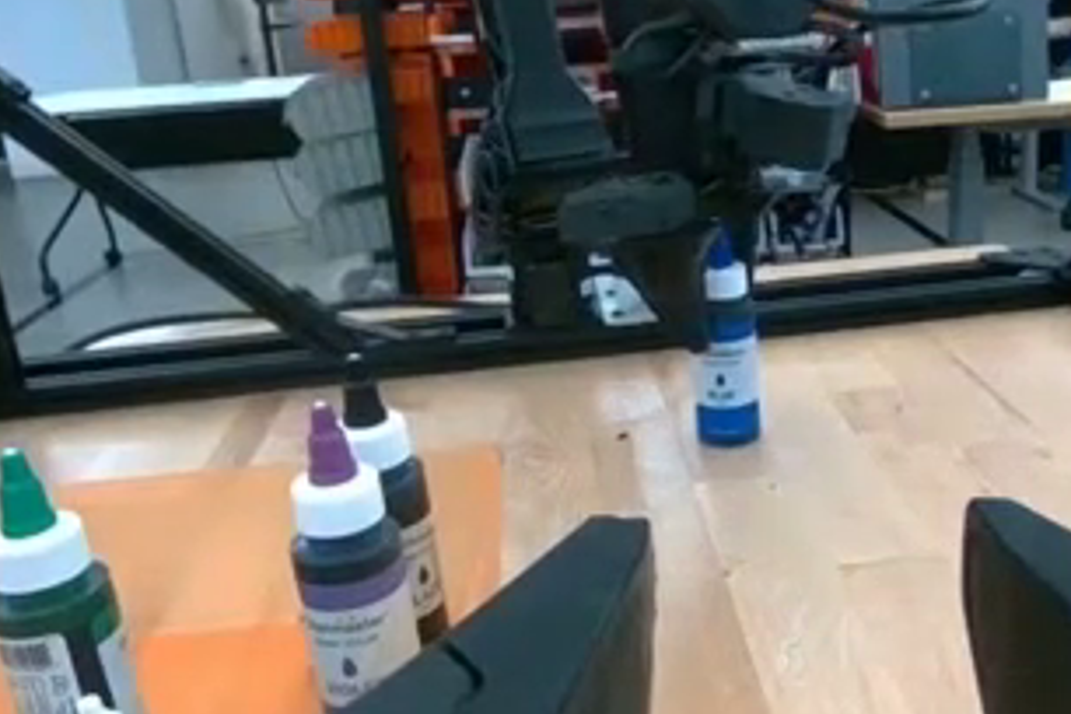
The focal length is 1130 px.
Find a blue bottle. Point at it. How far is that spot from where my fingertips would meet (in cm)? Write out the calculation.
Where the fingertips would meet: at (815, 542), depth: about 10.9 cm
Blue bottle: at (733, 320), depth: about 57.3 cm
Forward = object depth - fingertip depth = 57.3 - 10.9 = 46.4 cm
Right of the fingertips: about 0.3 cm
Down from the fingertips: about -3.3 cm
Distance = sqrt(forward^2 + right^2 + down^2) = sqrt(46.4^2 + 0.3^2 + (-3.3)^2) = 46.5 cm
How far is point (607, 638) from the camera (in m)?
0.076
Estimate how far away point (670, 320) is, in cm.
57.9
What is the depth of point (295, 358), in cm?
72.4
